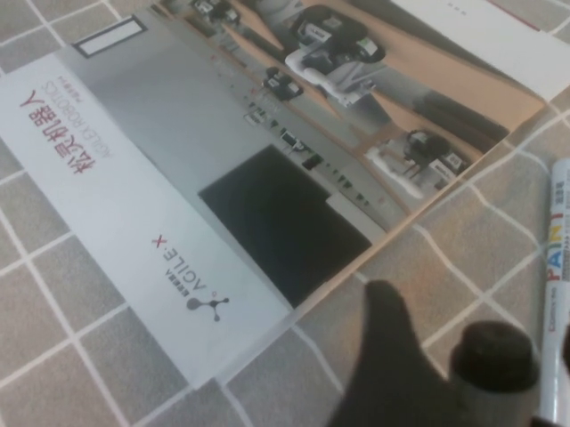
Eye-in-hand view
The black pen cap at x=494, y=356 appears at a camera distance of 3.8 inches.
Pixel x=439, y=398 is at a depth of 2.8 inches.
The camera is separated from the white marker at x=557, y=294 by 9.2 inches.
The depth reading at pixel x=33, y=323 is 9.2 inches.
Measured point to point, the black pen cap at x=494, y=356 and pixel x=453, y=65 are 10.2 inches apart.
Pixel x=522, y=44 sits 12.9 inches from the camera.
